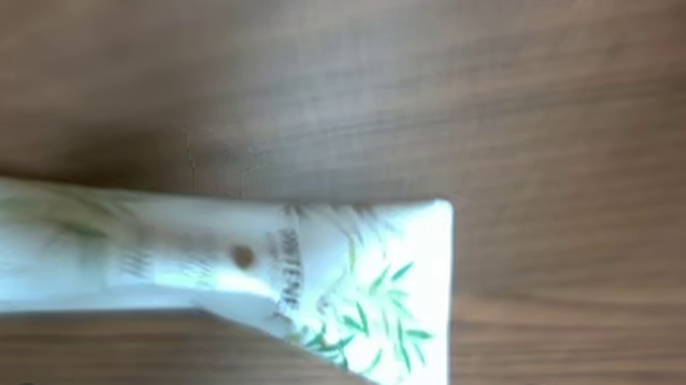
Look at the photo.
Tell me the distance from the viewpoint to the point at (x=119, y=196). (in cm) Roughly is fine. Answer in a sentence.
In this image, the depth of the point at (x=119, y=196) is roughly 22 cm.
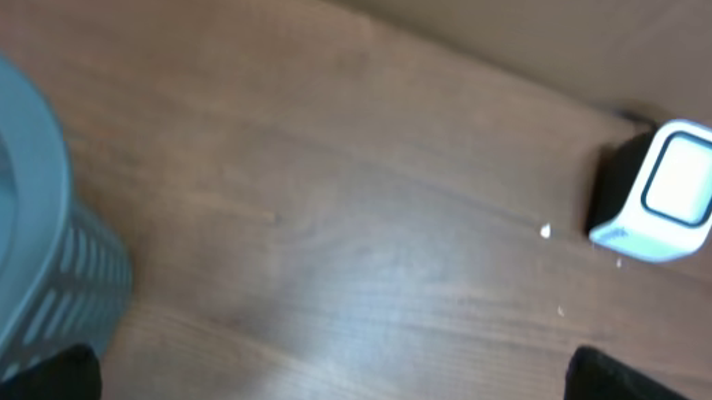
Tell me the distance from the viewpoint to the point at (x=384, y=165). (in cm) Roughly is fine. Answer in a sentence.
In this image, the depth of the point at (x=384, y=165) is roughly 48 cm.
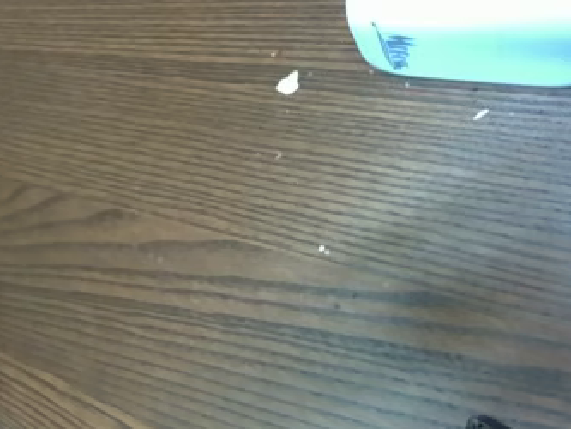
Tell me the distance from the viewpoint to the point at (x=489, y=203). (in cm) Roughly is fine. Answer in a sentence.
In this image, the depth of the point at (x=489, y=203) is roughly 26 cm.
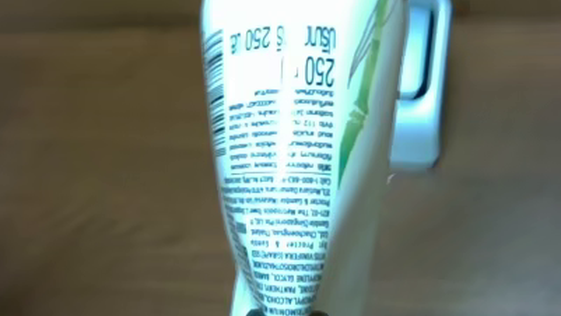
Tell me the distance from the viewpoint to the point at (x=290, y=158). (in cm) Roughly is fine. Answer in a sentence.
In this image, the depth of the point at (x=290, y=158) is roughly 9 cm.
